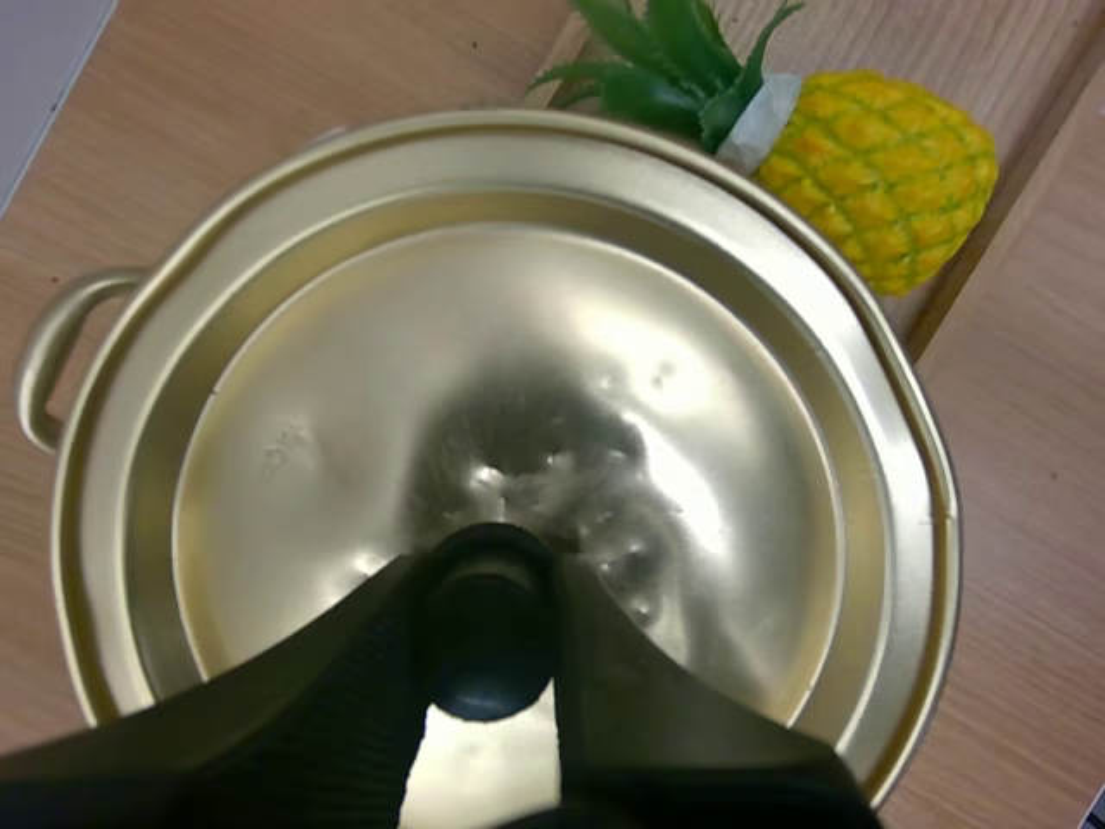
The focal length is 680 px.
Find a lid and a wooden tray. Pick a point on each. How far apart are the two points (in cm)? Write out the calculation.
Lid: at (536, 320), depth ~ 13.3 cm
Wooden tray: at (1014, 61), depth ~ 22.7 cm
Gap in the image plane ~ 18.9 cm
Depth gap = 22.7 - 13.3 = 9.4 cm
Distance = sqrt(gap in the image plane**2 + depth gap**2) = sqrt(18.9**2 + 9.4**2) = 21.1 cm
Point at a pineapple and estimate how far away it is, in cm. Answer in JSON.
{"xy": [888, 168], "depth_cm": 17.2}
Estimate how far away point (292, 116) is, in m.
0.239
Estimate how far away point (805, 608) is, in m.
0.136
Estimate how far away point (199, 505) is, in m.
0.138
